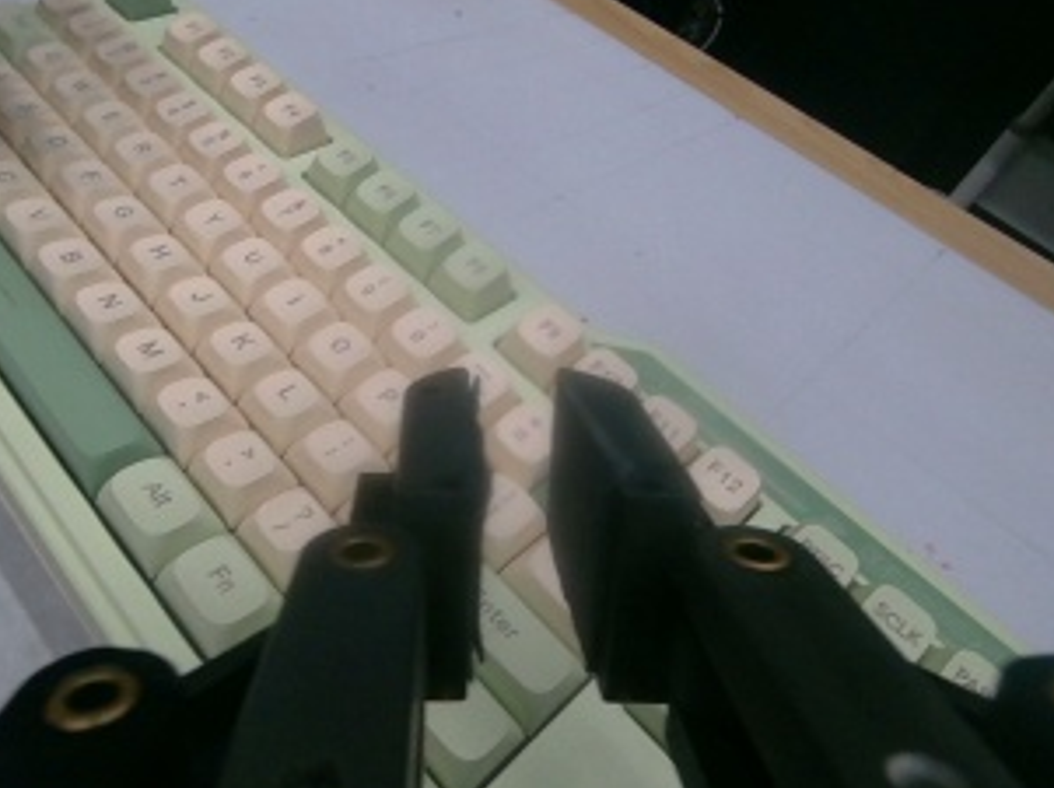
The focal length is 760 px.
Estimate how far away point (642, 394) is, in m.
0.197
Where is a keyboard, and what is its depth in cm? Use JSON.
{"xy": [176, 281], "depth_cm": 19.5}
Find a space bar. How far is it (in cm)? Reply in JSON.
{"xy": [92, 429], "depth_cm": 16.2}
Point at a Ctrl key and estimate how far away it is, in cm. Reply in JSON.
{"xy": [222, 597], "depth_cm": 14.4}
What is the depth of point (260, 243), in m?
0.205
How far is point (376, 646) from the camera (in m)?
0.061
